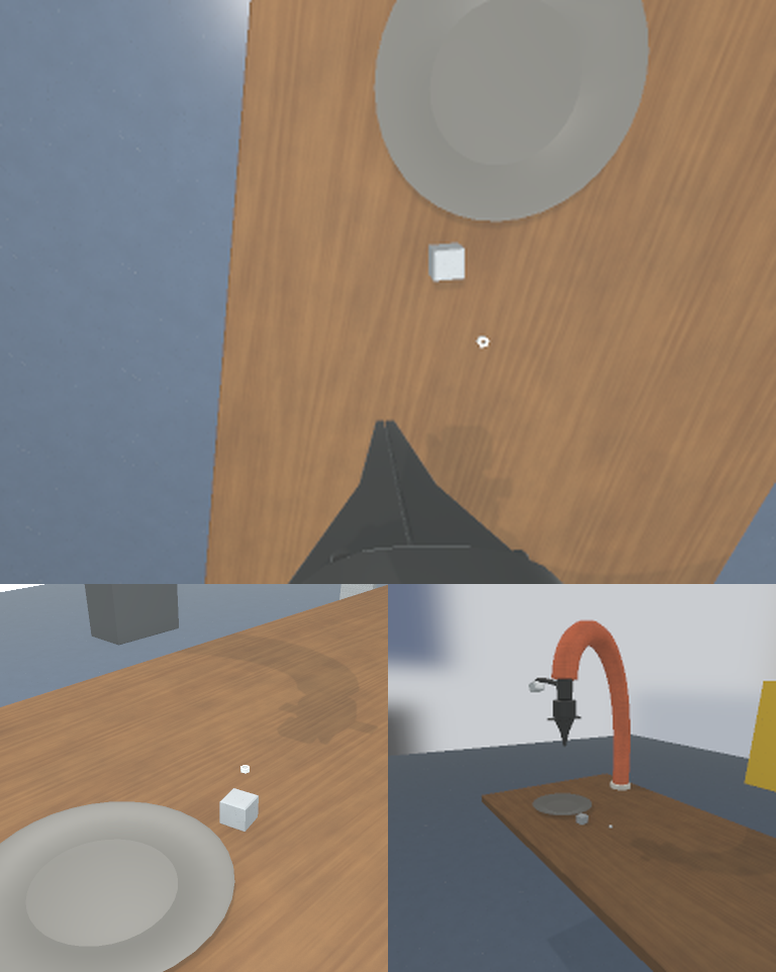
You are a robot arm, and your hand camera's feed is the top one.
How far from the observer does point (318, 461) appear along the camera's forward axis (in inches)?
18.81

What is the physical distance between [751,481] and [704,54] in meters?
0.464

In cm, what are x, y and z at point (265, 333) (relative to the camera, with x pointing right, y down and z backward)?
(-12.2, 4.1, -42.7)

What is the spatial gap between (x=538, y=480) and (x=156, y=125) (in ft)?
3.211

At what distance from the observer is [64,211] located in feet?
3.164

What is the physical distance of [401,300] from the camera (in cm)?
43.4

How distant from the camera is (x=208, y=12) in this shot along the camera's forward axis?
89.4 centimetres

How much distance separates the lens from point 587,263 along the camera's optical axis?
1.457ft

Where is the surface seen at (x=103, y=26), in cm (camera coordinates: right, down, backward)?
(-57.8, -53.2, -87.7)

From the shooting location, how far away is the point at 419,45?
14.28 inches

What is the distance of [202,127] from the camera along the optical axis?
37.52 inches

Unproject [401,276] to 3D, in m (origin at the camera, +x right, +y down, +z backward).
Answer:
(0.011, -0.012, -0.427)

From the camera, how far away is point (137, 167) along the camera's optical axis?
0.959 m

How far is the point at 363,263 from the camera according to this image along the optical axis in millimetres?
419
